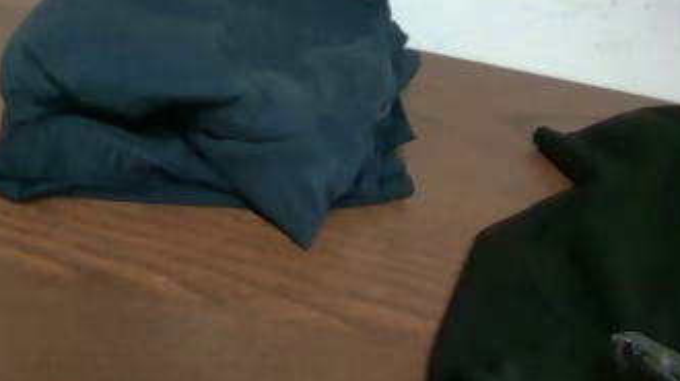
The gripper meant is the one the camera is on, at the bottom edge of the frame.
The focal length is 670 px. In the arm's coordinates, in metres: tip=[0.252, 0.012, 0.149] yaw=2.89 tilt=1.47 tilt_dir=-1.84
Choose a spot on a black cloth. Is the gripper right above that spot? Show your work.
Black cloth: at (207, 71)
Going straight down, the gripper lands: below the image
Gap right in the image ≈ -0.024 m
Gap up in the image ≈ 0.246 m
Image right, in the arm's axes = (cos(yaw), sin(yaw)) = (cos(2.89), sin(2.89)) = (-0.969, 0.249)
Image up, in the arm's axes = (-sin(yaw), cos(yaw)) = (-0.249, -0.969)
Move = gap right · image right + gap up · image up = -0.024 · (-0.969, 0.249) + 0.246 · (-0.249, -0.969) = (-0.038, -0.244) m
Goal = tip + move = (0.252, 0.012) + (-0.038, -0.244) = (0.214, -0.232) m
Length of the move = √((-0.038)² + (-0.244)²) = 0.247 m
Lined up (within 0.02 m)? 0.247 ≥ 0.02, so no
